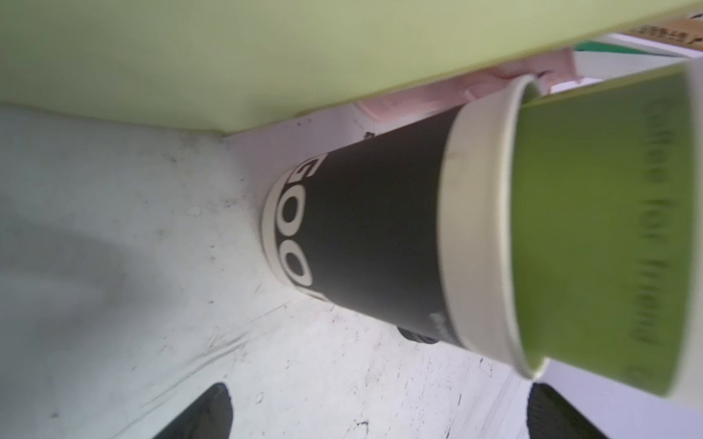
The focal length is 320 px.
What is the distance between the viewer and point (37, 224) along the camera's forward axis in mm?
101

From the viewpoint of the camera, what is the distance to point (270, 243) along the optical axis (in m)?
0.148

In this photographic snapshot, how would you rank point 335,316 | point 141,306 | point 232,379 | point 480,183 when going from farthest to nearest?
point 335,316 > point 232,379 > point 141,306 > point 480,183

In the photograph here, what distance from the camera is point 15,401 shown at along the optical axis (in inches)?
3.88

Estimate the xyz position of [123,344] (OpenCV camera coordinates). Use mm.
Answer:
(-75, 39, 116)

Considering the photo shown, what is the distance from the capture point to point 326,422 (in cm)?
18.4

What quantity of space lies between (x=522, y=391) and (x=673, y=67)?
582 millimetres

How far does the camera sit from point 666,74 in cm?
6.3

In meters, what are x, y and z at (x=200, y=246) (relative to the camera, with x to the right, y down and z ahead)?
(-0.058, 0.010, 0.133)

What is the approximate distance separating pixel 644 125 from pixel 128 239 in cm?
14.7

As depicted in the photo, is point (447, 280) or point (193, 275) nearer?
point (447, 280)

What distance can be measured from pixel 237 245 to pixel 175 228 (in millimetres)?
25

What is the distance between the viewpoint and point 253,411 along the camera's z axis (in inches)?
5.95

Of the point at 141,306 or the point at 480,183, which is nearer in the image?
the point at 480,183

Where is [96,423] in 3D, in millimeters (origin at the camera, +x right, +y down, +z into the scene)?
(-80, 60, 111)

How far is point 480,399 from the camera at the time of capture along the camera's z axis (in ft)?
1.206

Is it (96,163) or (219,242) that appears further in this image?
(219,242)

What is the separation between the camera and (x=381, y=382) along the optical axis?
0.222 meters

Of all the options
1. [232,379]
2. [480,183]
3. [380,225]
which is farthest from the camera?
[232,379]

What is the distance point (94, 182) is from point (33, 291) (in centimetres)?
3.2

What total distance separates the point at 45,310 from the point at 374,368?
6.59 inches

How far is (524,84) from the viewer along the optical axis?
8.1cm

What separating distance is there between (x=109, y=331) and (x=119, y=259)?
22mm
